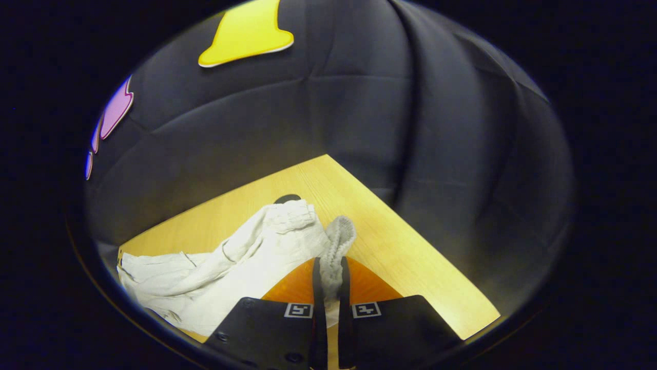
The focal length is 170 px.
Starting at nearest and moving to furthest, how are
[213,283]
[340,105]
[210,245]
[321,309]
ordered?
1. [321,309]
2. [213,283]
3. [210,245]
4. [340,105]

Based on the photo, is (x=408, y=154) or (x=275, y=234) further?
(x=408, y=154)

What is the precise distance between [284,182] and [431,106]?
1.386 ft

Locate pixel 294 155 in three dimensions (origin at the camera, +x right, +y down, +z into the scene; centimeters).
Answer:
(-9.2, -9.9, 41.2)

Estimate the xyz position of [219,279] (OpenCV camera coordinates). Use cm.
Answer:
(-14.8, 13.7, 15.0)

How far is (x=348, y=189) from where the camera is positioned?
335 millimetres

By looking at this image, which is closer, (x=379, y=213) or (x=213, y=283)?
(x=213, y=283)

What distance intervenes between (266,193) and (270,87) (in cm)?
26.5

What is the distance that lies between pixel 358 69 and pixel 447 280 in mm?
469

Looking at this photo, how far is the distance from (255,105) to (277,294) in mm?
336

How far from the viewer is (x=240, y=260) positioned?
0.559ft

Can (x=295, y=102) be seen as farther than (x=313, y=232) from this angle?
Yes

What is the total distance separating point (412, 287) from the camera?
0.153 meters

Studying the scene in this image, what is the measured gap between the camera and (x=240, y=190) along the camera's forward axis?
38.9 cm

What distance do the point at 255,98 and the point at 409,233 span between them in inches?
15.21

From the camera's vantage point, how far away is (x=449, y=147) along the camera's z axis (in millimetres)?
306

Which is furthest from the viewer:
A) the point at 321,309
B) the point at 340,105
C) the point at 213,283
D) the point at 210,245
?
the point at 340,105

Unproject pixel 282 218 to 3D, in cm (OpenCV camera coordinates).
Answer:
(-6.1, 4.3, 20.5)

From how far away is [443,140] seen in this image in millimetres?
310

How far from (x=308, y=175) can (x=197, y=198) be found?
12.80 inches

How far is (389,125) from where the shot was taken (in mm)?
388

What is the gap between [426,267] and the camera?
170 millimetres

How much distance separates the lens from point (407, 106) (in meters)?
0.340
